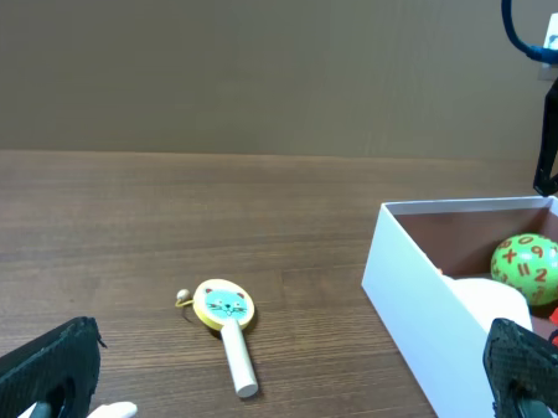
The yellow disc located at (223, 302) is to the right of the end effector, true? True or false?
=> False
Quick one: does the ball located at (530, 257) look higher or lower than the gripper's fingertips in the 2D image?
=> Higher.
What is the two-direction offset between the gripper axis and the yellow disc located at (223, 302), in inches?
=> 2.3 inches to the left, 5.8 inches down.
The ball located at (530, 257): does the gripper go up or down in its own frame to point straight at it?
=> Down.
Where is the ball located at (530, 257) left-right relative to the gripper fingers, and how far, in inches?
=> 8.2 inches to the right.
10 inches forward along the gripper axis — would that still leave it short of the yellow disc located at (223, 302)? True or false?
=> False
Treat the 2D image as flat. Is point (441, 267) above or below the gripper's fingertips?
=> Above.
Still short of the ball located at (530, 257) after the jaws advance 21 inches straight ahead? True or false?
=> False
